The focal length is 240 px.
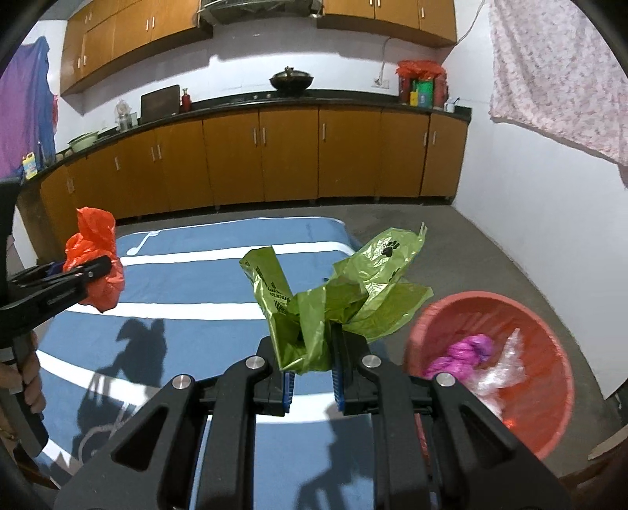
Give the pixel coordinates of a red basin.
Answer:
[550,396]

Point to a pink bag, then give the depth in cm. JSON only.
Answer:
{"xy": [465, 349], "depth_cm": 30.7}

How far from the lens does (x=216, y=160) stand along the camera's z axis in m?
1.431

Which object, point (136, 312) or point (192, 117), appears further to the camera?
point (192, 117)

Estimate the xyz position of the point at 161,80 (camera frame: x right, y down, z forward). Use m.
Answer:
(-1.336, -1.536, 1.384)

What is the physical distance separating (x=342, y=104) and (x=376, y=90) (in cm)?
70.3

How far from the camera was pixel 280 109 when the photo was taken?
50.84 inches

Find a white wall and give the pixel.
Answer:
(550, 204)

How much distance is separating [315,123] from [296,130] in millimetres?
129

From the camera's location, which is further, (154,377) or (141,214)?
(141,214)

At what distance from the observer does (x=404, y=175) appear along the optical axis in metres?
1.617

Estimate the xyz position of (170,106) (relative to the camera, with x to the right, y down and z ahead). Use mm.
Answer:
(-1222, -1275, 1507)

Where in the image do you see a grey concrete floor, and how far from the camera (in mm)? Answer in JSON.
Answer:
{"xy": [463, 251], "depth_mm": 1262}

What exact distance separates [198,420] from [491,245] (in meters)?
1.771

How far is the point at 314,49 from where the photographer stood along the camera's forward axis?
1448 millimetres

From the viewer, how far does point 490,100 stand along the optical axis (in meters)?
1.060

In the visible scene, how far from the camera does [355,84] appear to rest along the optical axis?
165.0cm

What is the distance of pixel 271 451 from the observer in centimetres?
15.3

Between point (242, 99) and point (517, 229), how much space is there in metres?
2.213

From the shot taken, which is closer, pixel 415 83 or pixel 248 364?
pixel 248 364

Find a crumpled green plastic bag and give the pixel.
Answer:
[330, 298]

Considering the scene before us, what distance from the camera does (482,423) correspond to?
0.136 feet
